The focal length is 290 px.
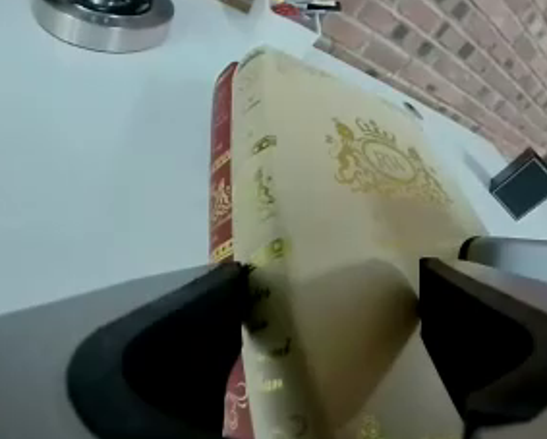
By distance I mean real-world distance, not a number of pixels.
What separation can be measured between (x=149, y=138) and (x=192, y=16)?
234 millimetres

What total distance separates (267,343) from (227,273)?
0.076 feet

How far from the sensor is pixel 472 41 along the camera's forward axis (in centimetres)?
47.2

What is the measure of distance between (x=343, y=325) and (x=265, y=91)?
0.304ft

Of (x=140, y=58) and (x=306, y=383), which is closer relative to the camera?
(x=306, y=383)

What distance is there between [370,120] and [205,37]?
28.9 cm

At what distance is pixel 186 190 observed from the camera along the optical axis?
207 millimetres

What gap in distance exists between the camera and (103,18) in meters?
0.204

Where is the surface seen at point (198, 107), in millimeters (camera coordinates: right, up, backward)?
(-71, 97, -251)

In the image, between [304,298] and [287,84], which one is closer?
[304,298]

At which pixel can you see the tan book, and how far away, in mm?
(341, 207), 105 mm

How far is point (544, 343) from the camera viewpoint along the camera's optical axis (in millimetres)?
40

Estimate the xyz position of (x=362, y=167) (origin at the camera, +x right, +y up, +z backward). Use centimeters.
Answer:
(3.6, 2.0, -11.5)

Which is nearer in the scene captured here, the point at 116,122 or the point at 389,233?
the point at 389,233

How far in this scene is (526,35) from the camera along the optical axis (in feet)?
1.481

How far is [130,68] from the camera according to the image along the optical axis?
0.231m

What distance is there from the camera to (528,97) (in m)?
0.647

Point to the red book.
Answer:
(221,192)

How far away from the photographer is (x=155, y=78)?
24.2 cm
